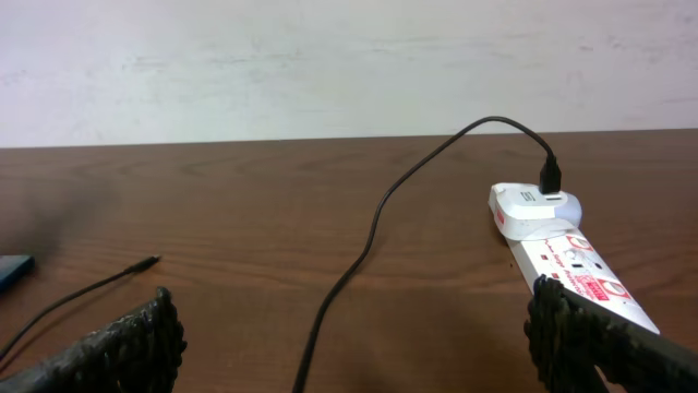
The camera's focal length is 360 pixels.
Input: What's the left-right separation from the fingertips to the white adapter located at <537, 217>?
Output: Right by 0.167 metres
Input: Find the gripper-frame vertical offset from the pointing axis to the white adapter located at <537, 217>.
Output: Down by 0.076 metres
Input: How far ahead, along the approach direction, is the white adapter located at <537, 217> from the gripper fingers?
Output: ~0.203 metres
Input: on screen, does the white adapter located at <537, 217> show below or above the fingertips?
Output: Above
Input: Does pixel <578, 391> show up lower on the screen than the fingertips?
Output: Yes
